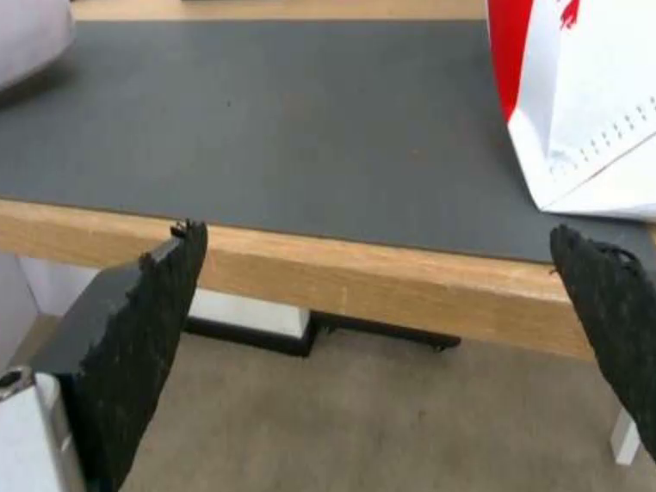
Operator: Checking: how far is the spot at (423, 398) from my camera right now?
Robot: about 110 cm
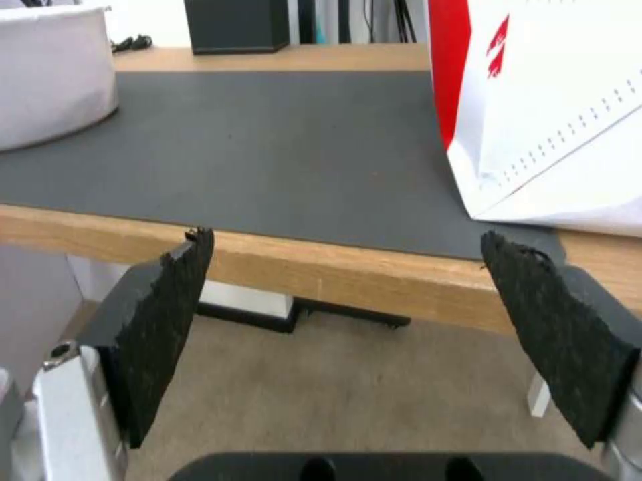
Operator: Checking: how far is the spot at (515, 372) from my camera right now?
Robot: about 107 cm
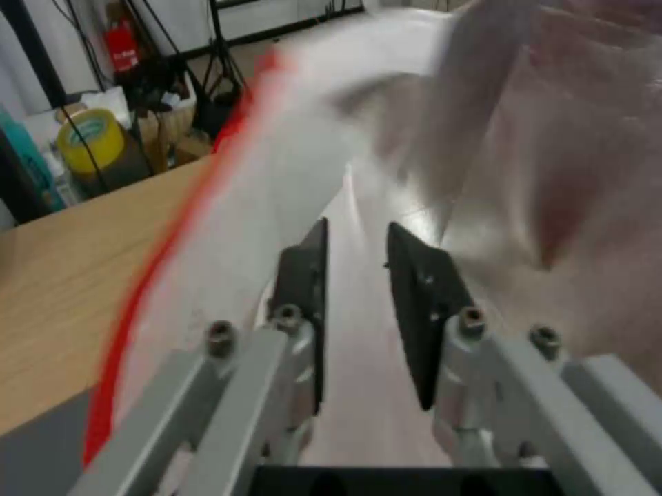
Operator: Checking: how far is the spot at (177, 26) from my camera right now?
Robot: about 245 cm
